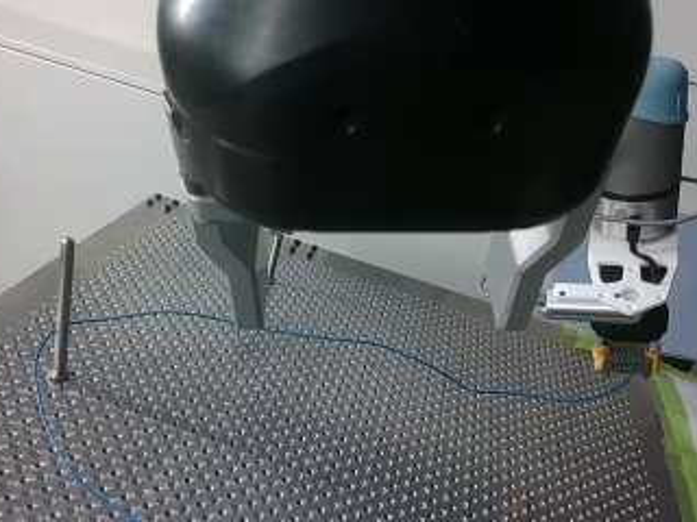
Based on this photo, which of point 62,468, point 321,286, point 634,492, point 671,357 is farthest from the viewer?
point 671,357

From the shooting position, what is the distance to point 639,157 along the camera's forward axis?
576mm

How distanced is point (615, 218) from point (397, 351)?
0.34 metres

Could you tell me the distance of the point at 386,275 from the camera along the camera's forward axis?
41.15 inches

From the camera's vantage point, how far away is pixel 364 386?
0.78 m

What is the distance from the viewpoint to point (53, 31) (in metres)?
1.68

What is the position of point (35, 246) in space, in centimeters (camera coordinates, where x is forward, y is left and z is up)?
(176.5, 83.9, 3.8)

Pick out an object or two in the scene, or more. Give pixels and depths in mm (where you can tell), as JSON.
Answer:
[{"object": "blue cable", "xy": [353, 342]}, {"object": "upright post", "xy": [64, 312], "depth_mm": 620}]

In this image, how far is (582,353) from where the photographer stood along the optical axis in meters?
0.99

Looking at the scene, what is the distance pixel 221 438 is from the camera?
639 millimetres

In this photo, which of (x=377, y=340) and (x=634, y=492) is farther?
(x=377, y=340)

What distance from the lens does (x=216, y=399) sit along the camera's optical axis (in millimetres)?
687

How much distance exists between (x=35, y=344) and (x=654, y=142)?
0.63m

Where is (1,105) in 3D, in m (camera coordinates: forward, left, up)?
(1.600, 0.840, 0.377)

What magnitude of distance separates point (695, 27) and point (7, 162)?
1624 millimetres

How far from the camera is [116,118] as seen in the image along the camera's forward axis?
1549 millimetres

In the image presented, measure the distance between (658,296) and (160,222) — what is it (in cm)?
70.9

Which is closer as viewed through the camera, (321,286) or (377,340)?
(377,340)
